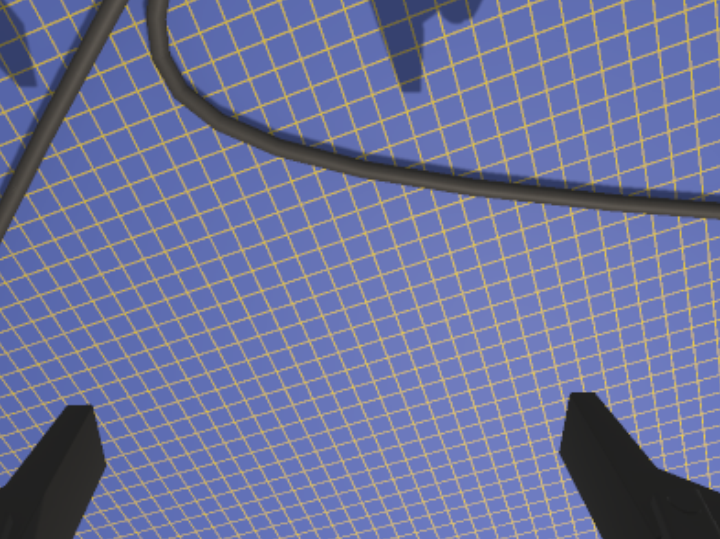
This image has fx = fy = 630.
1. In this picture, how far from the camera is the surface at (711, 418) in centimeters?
about 24.0 centimeters
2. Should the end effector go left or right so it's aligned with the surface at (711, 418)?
right
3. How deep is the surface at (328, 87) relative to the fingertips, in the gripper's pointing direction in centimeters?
about 9.3 centimeters
